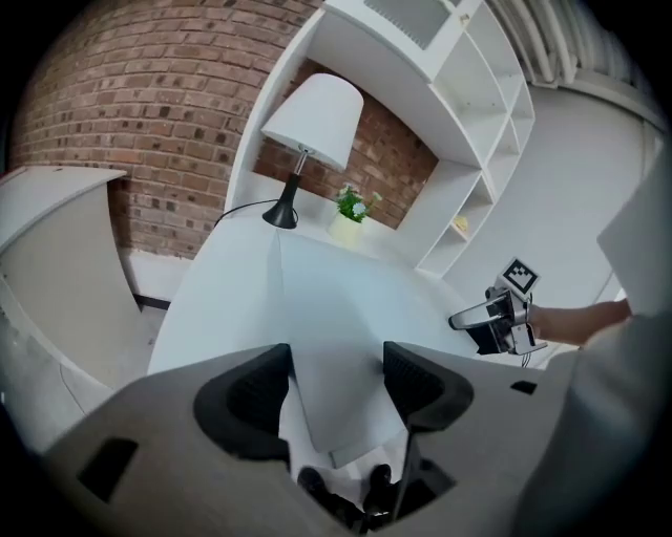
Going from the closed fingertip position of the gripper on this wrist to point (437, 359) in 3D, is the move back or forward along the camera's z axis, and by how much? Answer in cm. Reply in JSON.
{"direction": "back", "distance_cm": 4.9}

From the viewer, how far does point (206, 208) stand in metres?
0.51

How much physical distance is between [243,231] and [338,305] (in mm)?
286

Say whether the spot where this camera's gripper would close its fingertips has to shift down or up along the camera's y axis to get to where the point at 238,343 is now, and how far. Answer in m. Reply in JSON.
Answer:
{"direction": "down", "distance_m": 0.025}

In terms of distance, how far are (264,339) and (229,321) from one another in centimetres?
4.4

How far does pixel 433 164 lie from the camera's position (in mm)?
672

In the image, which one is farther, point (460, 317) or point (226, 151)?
point (226, 151)

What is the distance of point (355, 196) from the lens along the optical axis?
1.423 feet

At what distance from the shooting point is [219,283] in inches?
7.14

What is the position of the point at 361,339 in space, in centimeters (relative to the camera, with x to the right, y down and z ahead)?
(1.8, 5.1, 10.6)

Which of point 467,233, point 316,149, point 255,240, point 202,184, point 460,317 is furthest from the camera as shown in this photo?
point 467,233

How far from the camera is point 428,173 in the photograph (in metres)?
0.70

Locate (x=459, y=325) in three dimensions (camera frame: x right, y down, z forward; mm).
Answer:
(188, 89, 200)

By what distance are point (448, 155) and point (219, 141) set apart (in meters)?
0.89

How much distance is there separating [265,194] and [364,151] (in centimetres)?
43.5

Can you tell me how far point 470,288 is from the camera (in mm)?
870

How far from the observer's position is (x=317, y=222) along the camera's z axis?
541 millimetres

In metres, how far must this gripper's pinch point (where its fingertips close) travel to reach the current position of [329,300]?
0.03

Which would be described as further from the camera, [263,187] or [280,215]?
[263,187]

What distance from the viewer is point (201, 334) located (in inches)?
4.91

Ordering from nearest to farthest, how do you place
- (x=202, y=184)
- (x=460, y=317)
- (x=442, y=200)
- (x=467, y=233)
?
(x=460, y=317)
(x=202, y=184)
(x=442, y=200)
(x=467, y=233)

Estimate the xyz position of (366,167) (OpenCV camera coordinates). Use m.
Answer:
(0.130, -0.434, 0.610)

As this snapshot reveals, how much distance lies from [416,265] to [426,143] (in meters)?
0.55

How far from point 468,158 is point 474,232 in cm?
38.4

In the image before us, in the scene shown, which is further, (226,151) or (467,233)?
(467,233)

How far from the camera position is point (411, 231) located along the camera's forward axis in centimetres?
69.9

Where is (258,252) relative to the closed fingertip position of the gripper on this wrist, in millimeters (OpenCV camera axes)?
(-150, -82, 161)
